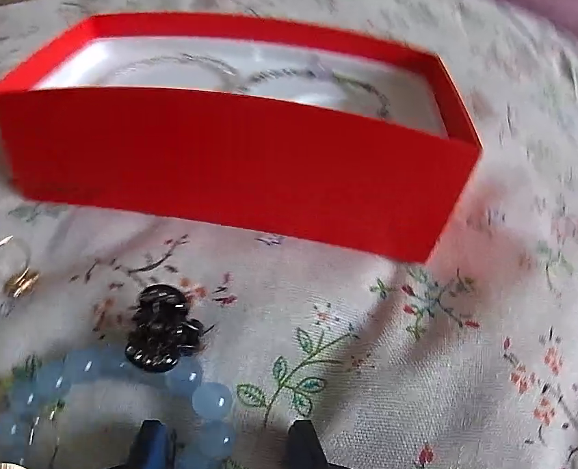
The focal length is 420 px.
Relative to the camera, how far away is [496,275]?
0.157m

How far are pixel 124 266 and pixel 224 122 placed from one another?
6.1 centimetres

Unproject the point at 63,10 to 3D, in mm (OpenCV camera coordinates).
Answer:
(-209, -241, 338)

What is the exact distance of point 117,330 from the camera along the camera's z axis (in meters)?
0.126

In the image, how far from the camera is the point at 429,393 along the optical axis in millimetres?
121

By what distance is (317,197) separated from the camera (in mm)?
149

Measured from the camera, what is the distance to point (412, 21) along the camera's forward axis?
337 millimetres

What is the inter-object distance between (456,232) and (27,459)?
0.186m

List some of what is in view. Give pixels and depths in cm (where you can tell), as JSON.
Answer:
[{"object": "black clip", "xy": [160, 331], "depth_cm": 12.1}, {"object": "red box", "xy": [243, 159], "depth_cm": 14.2}, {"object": "light-blue bead bracelet", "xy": [79, 391]}]

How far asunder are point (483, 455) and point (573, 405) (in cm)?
4.8

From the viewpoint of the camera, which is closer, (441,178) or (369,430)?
(369,430)

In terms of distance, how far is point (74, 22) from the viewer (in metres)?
0.333

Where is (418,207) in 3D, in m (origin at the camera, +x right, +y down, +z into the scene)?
(0.046, -0.011, 0.145)

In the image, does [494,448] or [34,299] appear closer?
[494,448]

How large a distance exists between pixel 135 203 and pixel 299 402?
100 millimetres

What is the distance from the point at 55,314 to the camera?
127 millimetres

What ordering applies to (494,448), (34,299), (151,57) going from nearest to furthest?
(494,448) < (34,299) < (151,57)

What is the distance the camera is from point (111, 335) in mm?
125
